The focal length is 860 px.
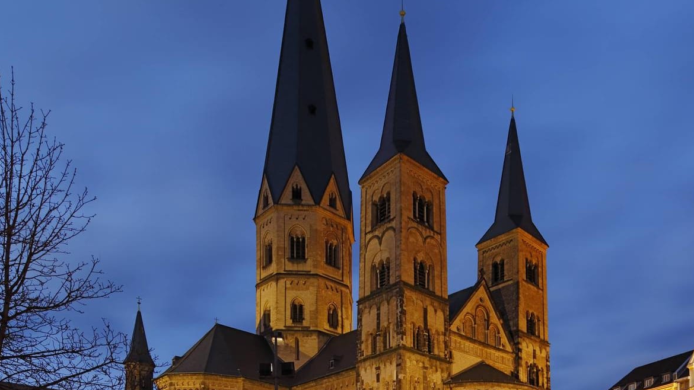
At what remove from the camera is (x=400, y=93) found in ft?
226

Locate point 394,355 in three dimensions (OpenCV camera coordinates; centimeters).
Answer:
(333, 1120, 5927)

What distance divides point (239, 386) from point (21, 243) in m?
59.3

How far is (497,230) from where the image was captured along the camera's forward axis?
76.1 meters

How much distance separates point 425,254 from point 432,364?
8684 millimetres

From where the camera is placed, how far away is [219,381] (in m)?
69.0

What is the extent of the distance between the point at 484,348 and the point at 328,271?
18222 mm

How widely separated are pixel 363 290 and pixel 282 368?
42.4 ft

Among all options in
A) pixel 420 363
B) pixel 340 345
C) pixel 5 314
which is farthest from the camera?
pixel 340 345

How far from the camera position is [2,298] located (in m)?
12.4

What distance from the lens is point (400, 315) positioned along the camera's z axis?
6034 cm

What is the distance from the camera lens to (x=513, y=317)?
237 feet

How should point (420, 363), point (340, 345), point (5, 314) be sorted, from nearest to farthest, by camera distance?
point (5, 314)
point (420, 363)
point (340, 345)

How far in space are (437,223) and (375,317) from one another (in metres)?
9.71

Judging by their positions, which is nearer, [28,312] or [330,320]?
[28,312]

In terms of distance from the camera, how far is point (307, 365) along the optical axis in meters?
73.1

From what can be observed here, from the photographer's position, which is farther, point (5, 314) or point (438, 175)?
point (438, 175)

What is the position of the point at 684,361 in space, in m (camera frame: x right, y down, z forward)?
(27.98, 13.86, 68.42)

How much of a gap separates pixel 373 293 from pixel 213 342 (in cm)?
1600

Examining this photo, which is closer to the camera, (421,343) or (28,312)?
(28,312)

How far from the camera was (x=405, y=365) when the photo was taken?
58.8 metres

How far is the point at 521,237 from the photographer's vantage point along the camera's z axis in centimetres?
7436

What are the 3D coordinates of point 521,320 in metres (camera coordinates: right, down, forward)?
(14.91, 10.76, 72.19)
